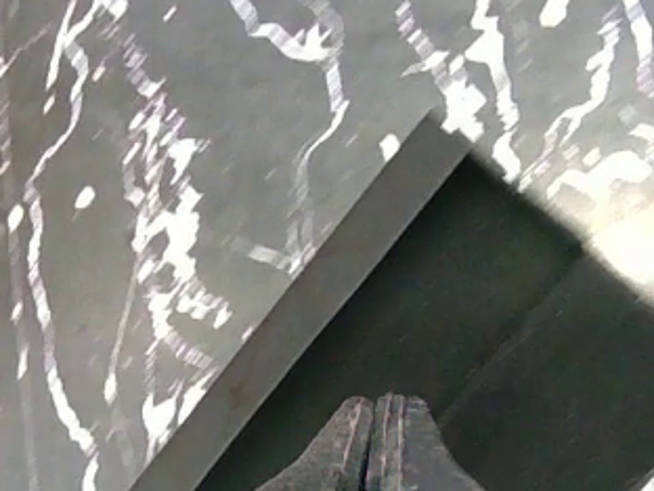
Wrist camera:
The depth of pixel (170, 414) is 26 cm.
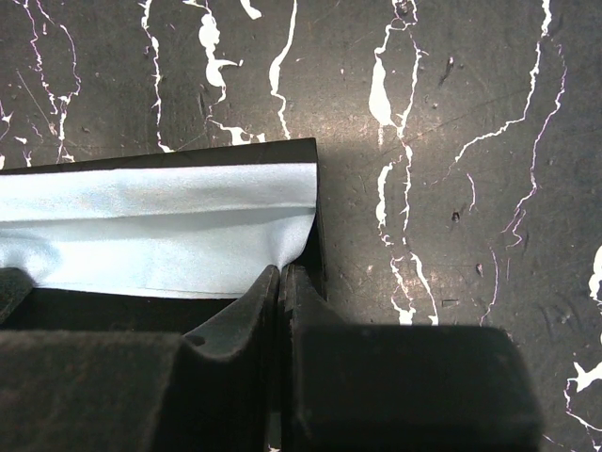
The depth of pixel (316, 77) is 15 cm.
